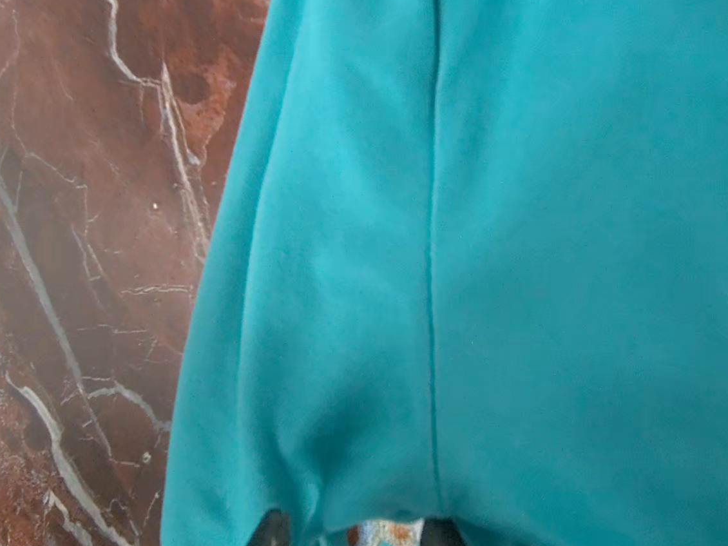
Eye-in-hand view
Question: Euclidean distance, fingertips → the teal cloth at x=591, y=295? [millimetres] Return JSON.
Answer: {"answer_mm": 68}

